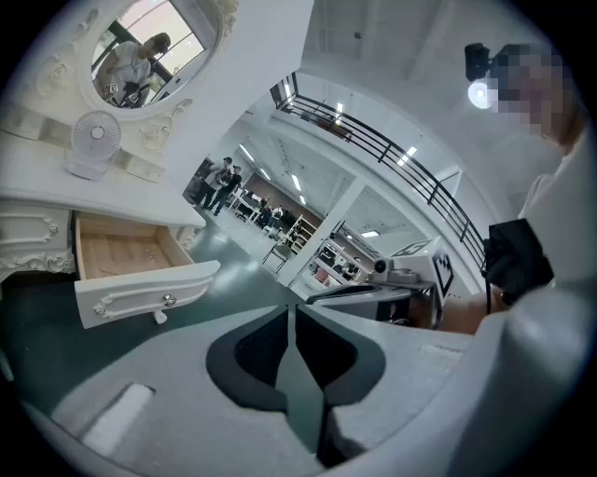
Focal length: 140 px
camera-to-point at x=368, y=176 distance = 2.37m
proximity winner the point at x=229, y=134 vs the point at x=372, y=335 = The point at x=372, y=335
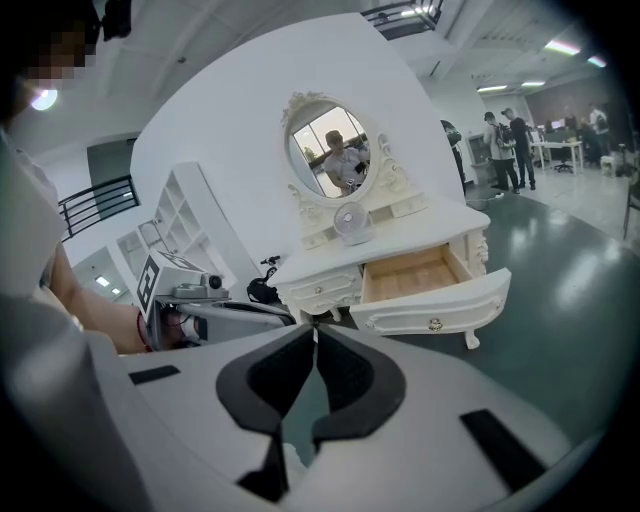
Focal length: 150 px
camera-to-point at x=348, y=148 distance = 0.73m
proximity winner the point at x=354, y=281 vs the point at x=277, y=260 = The point at x=354, y=281
